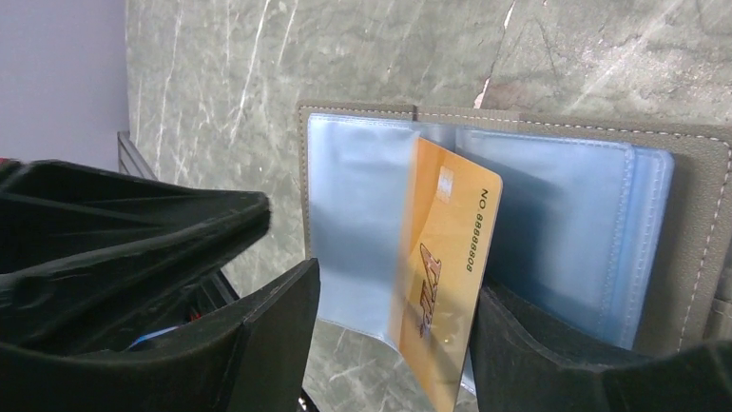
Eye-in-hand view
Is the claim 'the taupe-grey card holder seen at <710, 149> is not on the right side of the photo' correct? no
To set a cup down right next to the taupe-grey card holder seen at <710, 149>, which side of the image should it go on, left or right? right
